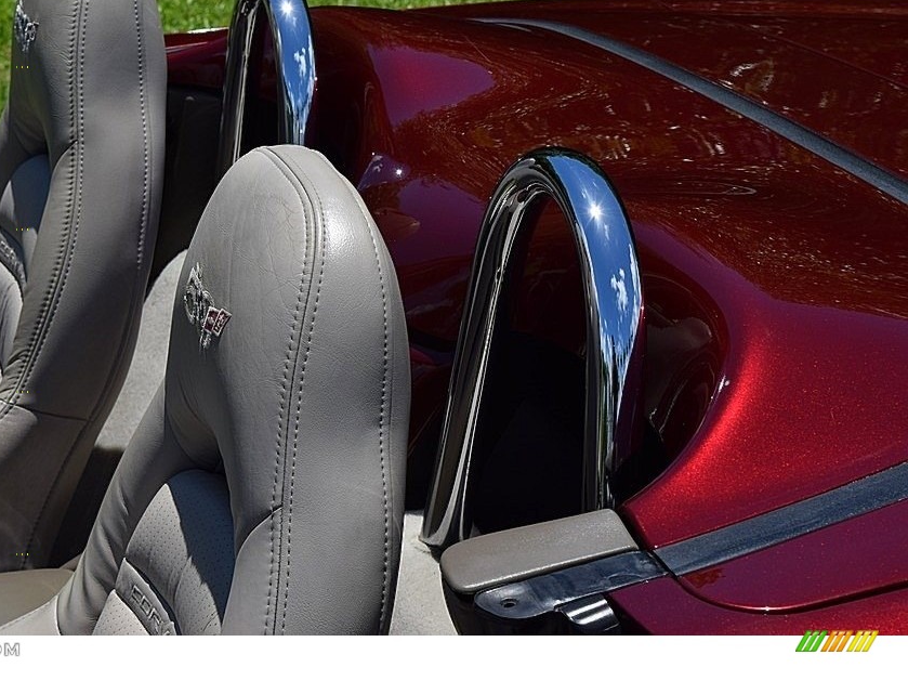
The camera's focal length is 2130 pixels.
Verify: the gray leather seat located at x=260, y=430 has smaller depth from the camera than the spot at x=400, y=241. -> Yes
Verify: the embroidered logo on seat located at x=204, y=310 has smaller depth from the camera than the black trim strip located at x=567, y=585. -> No
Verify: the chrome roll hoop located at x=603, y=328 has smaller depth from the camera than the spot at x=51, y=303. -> Yes
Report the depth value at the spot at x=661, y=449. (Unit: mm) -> Around 1613 mm.
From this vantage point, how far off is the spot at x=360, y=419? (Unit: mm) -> It's 1665 mm away.
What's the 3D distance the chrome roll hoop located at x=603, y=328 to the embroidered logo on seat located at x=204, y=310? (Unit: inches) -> Approximately 14.1 in.
